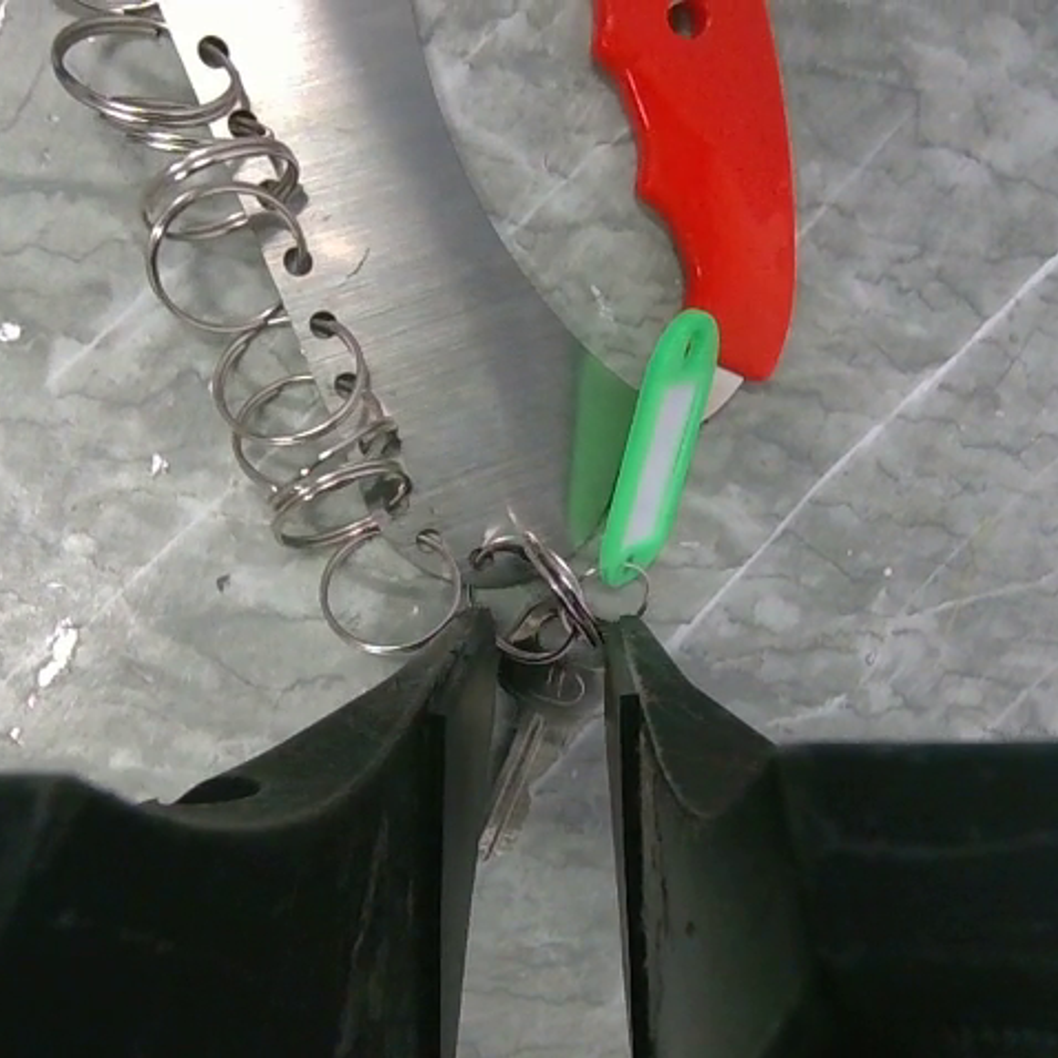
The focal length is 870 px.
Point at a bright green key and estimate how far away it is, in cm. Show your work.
Location: (654, 454)
Edge pixels: (623, 584), (696, 310)
Size in the image = √((696 - 623)² + (584 - 310)²) = 284 px
Real size ≈ 5.0 cm
Depth = focal length × real size / size in the image = 870 × 5.0 / 284 = 15.3 cm
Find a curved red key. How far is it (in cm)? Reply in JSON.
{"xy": [711, 156], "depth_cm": 14.4}
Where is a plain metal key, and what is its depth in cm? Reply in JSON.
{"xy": [525, 764], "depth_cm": 16.4}
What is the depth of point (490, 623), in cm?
15.1
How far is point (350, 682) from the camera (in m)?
0.151
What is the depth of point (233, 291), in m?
0.132
